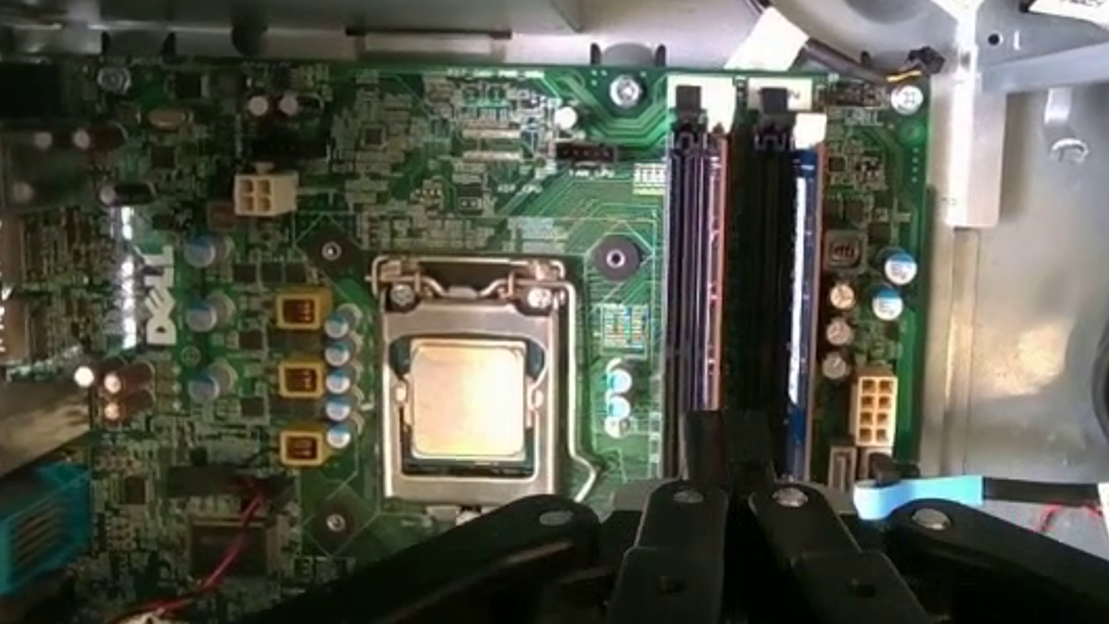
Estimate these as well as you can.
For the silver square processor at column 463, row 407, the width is 3.1 centimeters.
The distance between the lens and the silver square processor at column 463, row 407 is 21.6 centimeters.
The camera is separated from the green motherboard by 21.6 centimeters.
